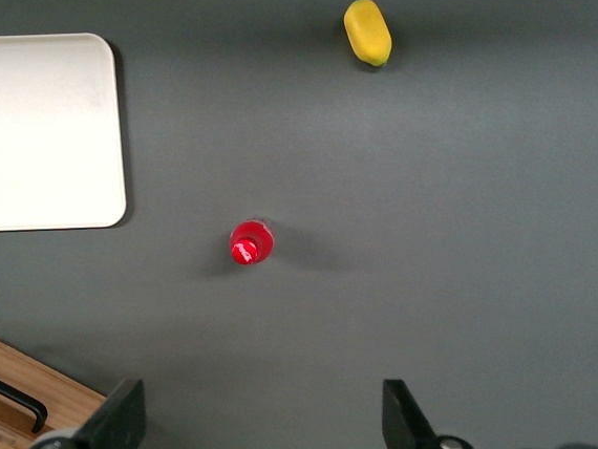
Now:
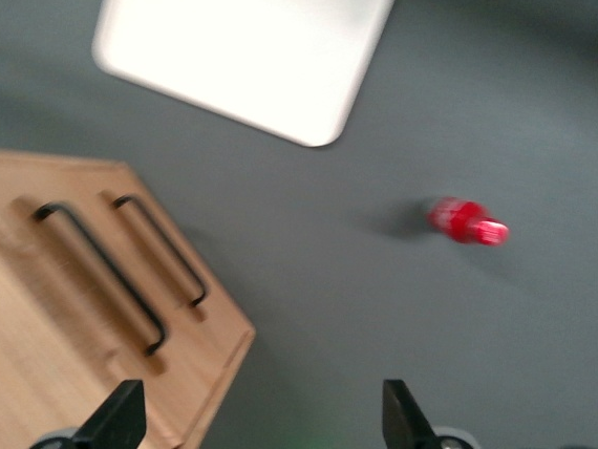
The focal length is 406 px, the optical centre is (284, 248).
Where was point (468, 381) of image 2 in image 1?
[359, 375]
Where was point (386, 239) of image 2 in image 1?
[219, 278]
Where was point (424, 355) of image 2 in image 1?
[306, 369]
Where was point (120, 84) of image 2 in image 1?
out of view
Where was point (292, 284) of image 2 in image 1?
[154, 357]
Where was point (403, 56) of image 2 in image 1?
[154, 111]
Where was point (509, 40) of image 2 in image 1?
[238, 61]
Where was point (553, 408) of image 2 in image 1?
[446, 365]
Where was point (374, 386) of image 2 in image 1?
[276, 419]
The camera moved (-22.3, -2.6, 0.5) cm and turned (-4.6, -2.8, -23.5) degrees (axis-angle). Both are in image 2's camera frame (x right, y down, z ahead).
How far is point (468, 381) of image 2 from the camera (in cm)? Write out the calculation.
Same point in image 1: (359, 375)
Lens distortion: small
Corrected for the turn = (359, 375) rotated by (4.6, 2.8, 23.5) degrees = (327, 364)
Parallax in x = 327 − 468 = -141 px
Pixels from centre = 327 − 284 = 43 px
Depth = (focal length × move right − pixels from centre × move ahead) / parallax = (406 × (-22.3) − 43 × 0.5) / (-141) = (-9053.8 − 21.5) / (-141) = -9075.3 / (-141) = 64.4 cm
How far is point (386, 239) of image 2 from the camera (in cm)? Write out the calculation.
Same point in image 1: (219, 278)
Lens distortion: small
Corrected for the turn = (219, 278) rotated by (4.6, 2.8, 23.5) degrees = (239, 222)
Parallax in x = 239 − 386 = -147 px
Pixels from centre = 239 − 284 = -45 px
Depth = (focal length × move right − pixels from centre × move ahead) / parallax = (406 × (-22.3) − (-45) × 0.5) / (-147) = (-9053.8 − (-22.5)) / (-147) = -9031.3 / (-147) = 61.4 cm
